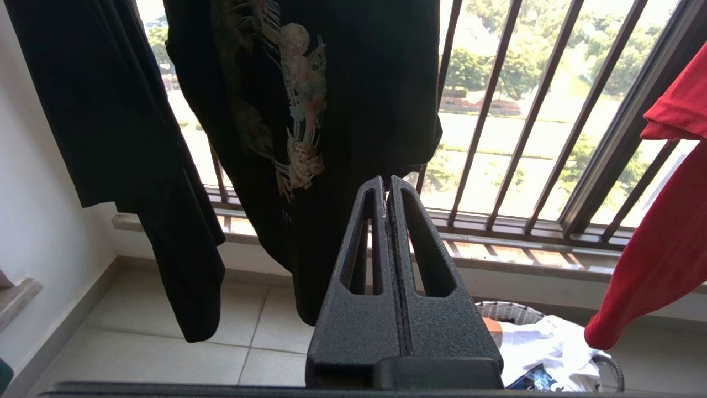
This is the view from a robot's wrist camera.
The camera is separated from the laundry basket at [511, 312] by 1.03 meters.
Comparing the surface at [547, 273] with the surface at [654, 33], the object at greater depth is the surface at [547, 273].
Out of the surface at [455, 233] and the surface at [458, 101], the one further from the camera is the surface at [455, 233].
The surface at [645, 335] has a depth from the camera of 1.33 meters.
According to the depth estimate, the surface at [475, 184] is 1.24 meters from the camera.
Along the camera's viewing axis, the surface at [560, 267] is 1.23 meters out.
